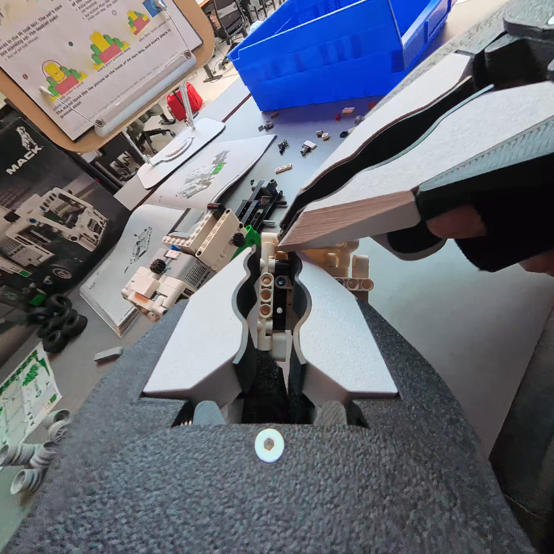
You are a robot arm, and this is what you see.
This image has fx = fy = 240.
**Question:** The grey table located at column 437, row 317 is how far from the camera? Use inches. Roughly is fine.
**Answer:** It's 7 inches away.

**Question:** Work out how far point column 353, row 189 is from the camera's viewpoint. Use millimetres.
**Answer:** Point column 353, row 189 sits about 96 millimetres away.

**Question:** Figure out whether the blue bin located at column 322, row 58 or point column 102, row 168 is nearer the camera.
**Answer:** It looks like the blue bin located at column 322, row 58 is nearer.

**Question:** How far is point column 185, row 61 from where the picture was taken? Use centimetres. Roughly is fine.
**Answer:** I'd estimate 41 centimetres.

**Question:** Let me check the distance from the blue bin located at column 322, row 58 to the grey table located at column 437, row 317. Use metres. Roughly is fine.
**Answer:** Just about 0.38 metres.

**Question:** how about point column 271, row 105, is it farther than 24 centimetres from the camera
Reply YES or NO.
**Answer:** YES.

